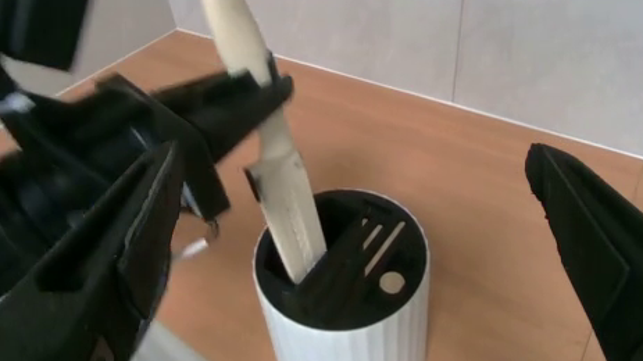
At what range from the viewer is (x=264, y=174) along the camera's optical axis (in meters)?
0.326

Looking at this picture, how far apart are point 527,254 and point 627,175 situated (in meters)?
0.233

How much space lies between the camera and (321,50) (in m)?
0.945

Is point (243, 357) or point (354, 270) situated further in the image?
point (243, 357)

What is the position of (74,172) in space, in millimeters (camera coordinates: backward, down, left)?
(-238, -4, 129)

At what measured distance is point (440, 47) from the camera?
2.526ft

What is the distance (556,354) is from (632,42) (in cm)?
41.7

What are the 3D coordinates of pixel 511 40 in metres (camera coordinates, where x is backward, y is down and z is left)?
(-0.687, -0.215, -0.293)

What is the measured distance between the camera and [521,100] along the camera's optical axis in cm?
74.1

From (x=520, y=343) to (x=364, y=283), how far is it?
0.259m

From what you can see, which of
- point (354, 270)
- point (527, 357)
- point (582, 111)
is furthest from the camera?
point (582, 111)

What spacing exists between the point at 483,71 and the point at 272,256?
53.3 centimetres

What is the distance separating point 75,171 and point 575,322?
1.750 ft

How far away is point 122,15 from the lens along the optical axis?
3.464 ft

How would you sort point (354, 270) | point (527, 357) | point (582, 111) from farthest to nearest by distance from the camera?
point (582, 111)
point (527, 357)
point (354, 270)

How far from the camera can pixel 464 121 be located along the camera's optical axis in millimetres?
810

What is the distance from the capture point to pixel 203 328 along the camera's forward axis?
0.569 meters

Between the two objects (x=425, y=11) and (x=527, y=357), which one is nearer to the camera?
(x=527, y=357)

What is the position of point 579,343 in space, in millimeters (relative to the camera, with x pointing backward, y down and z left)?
(-503, 181, -287)

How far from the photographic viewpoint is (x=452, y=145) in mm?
771

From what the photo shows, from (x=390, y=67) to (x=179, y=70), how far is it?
0.514 meters

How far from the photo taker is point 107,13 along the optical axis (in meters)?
1.029

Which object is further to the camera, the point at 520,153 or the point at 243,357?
the point at 520,153
